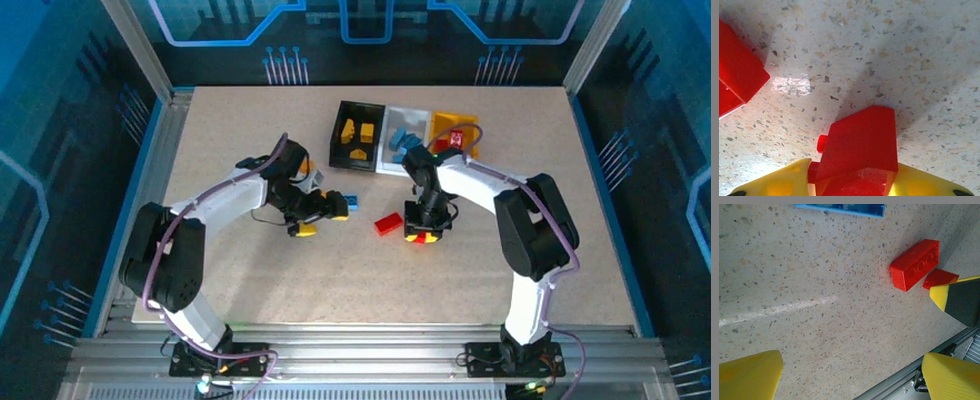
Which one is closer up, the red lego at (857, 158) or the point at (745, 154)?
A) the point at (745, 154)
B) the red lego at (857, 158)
B

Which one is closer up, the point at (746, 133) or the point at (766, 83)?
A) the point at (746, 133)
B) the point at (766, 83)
B

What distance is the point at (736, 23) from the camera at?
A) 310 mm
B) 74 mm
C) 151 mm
B

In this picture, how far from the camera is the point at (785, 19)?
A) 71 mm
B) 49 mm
A

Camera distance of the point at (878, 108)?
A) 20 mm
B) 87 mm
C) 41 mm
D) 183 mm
B

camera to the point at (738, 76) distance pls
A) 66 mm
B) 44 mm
A

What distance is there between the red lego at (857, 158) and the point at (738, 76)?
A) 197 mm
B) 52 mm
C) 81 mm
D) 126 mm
B

